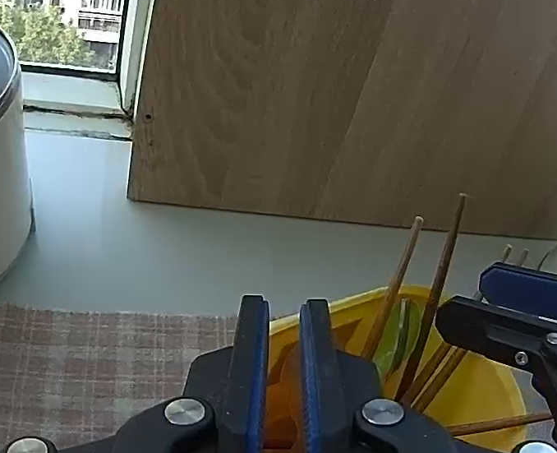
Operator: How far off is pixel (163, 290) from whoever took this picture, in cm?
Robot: 38.4
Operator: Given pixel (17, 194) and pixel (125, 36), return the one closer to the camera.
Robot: pixel (17, 194)
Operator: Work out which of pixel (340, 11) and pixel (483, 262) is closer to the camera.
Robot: pixel (340, 11)
